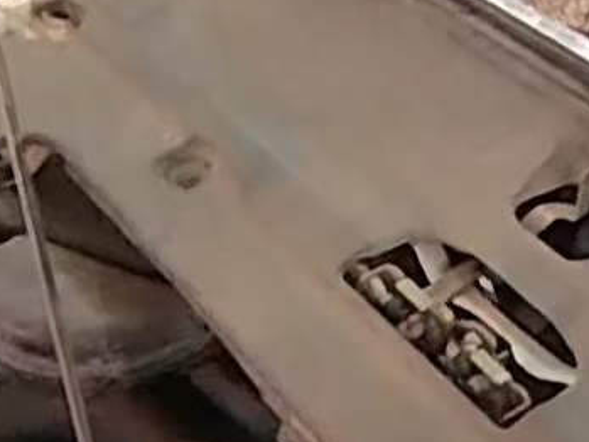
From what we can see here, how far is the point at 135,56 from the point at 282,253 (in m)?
0.192

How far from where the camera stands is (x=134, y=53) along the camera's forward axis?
0.710 metres

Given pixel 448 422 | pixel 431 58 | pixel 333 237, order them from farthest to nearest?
pixel 431 58 > pixel 333 237 > pixel 448 422

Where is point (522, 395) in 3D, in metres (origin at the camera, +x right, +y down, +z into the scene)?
(0.107, 0.082, 0.529)

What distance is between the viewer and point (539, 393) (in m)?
0.531

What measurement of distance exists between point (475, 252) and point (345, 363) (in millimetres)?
107

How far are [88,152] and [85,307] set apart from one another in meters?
0.086

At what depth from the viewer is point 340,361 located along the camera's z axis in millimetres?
538

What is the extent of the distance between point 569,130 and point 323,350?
0.185 metres

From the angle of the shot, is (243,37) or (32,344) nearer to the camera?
(32,344)

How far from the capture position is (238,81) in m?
0.680

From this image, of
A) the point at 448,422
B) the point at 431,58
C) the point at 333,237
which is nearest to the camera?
the point at 448,422

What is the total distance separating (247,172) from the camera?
2.069 ft

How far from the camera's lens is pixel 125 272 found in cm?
65.4

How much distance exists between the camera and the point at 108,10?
0.738 m

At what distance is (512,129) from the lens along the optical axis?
2.023 ft

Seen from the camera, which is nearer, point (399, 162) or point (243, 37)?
point (399, 162)

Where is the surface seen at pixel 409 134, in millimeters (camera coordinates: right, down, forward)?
(65, -49, 634)

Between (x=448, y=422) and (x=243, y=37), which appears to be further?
(x=243, y=37)

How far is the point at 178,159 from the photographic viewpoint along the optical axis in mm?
634

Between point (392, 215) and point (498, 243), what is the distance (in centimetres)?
5.9

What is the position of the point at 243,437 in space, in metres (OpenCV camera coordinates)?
(-0.030, 0.132, 0.702)

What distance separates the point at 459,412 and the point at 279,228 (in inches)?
5.74
